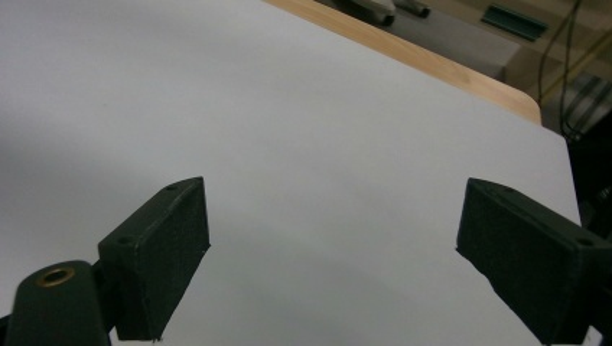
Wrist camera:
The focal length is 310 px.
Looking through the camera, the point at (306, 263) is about 18.1 cm away.
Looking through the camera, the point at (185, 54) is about 27.0 cm away.
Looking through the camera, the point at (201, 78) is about 25.5 cm away.
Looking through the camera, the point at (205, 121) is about 22.8 cm away.
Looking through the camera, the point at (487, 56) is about 155.4 cm away.
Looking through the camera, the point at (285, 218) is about 19.5 cm away.
